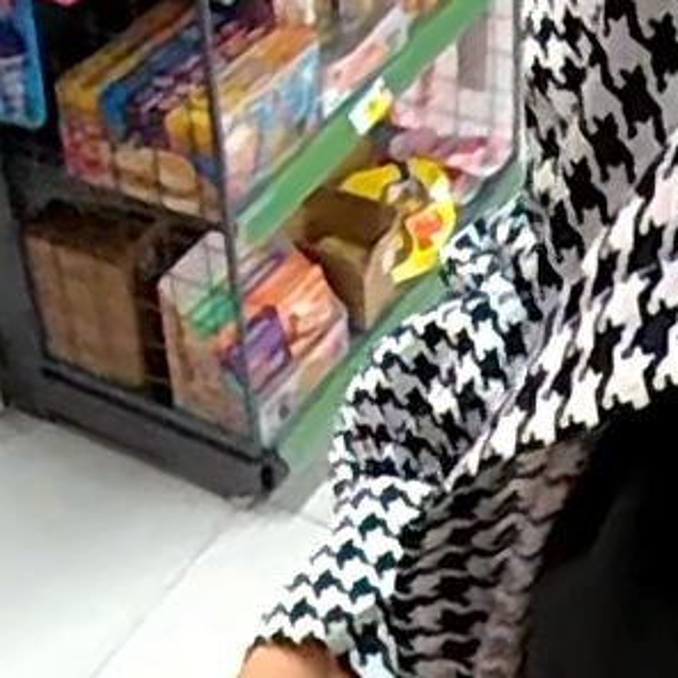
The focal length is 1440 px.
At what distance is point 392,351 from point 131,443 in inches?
56.03

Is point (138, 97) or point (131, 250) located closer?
point (138, 97)

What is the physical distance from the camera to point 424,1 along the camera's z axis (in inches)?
69.02

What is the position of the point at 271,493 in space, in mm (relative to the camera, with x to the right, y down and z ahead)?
(-84, 191, 1769)

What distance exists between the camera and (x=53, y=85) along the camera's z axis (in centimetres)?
150.5

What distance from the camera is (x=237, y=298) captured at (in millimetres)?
1676

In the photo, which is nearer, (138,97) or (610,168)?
(610,168)

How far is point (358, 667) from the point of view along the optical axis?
0.39m

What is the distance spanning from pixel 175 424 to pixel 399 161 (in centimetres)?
49.5

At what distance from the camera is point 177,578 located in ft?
5.83

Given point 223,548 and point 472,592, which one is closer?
point 472,592

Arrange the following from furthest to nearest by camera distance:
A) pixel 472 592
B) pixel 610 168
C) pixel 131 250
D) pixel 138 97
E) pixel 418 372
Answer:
1. pixel 131 250
2. pixel 138 97
3. pixel 418 372
4. pixel 472 592
5. pixel 610 168

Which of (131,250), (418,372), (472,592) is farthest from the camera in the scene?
(131,250)

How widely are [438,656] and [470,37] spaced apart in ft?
5.30

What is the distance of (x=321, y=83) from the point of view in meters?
1.60

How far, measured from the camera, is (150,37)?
5.057ft

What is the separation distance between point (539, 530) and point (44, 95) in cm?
125.7

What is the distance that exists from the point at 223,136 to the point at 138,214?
16.6 cm

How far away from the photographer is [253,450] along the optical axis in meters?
1.81

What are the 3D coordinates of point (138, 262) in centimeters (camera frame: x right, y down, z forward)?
(-23.2, -8.8, 165.5)

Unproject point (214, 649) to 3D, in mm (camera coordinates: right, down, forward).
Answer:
(-148, 367, 1690)

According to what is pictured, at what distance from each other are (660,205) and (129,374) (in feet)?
5.06

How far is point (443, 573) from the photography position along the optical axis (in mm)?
336
